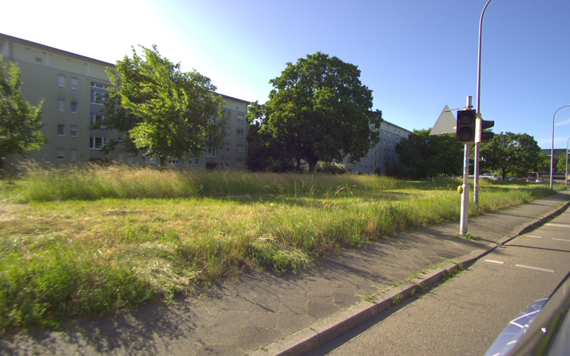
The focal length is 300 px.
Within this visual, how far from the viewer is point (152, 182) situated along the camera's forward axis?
11464mm

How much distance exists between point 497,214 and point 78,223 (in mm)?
12636

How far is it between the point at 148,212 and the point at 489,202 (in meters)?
13.0

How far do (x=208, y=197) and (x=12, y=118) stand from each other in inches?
595

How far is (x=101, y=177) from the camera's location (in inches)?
396

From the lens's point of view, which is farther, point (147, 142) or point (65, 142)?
point (65, 142)

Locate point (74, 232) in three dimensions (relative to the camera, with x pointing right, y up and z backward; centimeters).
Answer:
(-363, -90, -510)

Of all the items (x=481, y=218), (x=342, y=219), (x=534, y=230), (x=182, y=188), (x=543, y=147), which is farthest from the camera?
(x=543, y=147)

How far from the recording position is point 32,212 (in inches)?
263

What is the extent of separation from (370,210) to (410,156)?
215 ft

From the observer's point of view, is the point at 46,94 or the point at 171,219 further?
the point at 46,94

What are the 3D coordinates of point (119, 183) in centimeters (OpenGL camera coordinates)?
(-601, -18, -1074)

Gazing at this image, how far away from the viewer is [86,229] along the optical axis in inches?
208

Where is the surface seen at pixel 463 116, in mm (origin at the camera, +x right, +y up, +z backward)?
(4288, 1421, -7197)

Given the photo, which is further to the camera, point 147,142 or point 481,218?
point 147,142

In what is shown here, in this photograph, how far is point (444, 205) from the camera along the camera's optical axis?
8.93 m

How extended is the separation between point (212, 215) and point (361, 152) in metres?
28.8

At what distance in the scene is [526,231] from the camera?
846 centimetres

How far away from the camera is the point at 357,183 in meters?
20.2

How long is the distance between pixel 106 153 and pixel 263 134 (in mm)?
16216

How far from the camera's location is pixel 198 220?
657cm

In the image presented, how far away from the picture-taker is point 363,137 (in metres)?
40.2

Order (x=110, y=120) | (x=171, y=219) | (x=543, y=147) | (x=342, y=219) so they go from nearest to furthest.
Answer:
(x=171, y=219), (x=342, y=219), (x=110, y=120), (x=543, y=147)
